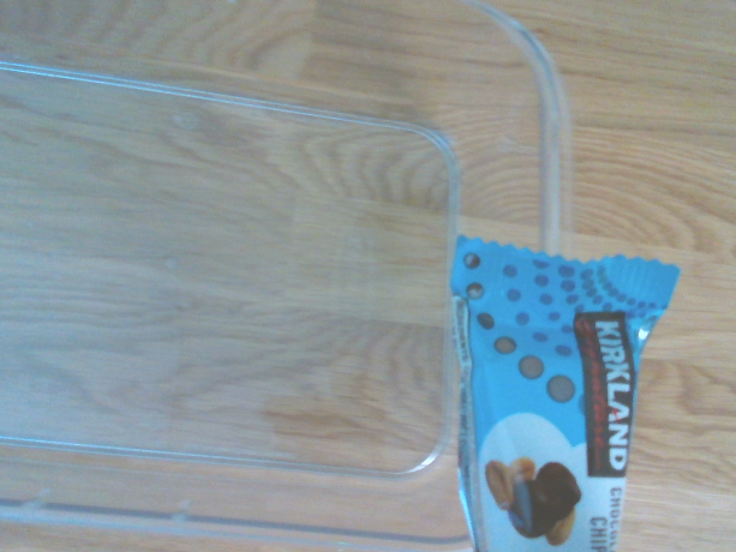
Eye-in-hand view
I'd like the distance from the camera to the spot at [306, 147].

307 mm

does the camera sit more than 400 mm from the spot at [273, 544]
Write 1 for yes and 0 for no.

0

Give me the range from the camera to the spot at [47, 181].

293 mm

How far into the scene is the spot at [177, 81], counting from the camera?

305 mm

